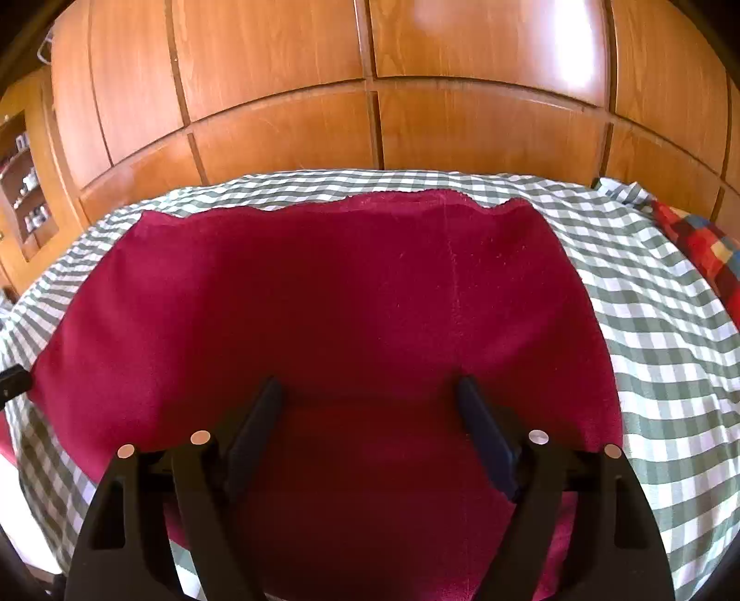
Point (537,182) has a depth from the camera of 30.8 cm.
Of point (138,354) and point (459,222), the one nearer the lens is point (138,354).
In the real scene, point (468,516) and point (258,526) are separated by 7.0 cm, point to point.
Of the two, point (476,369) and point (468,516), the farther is point (476,369).
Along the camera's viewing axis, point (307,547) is 6.7 cm out.
